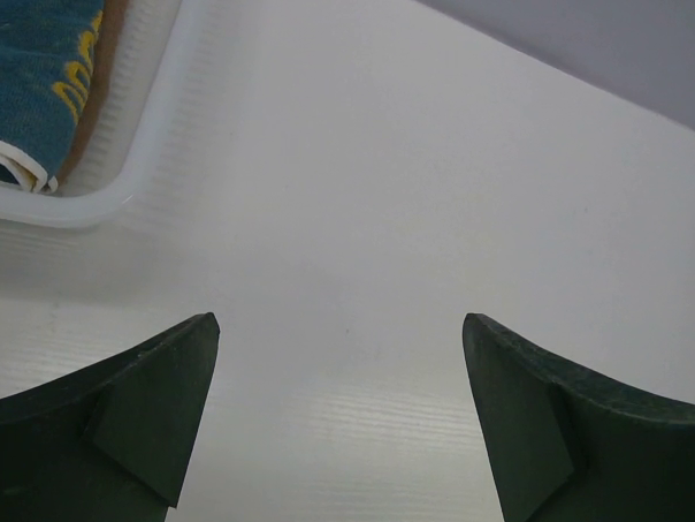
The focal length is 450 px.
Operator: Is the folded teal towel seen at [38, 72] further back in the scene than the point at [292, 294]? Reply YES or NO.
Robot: NO
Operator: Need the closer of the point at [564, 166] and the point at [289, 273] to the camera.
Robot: point at [289, 273]
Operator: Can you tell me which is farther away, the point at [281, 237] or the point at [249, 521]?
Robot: point at [281, 237]
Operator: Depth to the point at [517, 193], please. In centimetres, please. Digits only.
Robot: 44.5
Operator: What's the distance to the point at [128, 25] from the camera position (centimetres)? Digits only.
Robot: 34.7
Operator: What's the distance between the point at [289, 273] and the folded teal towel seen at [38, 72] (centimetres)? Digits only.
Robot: 19.0
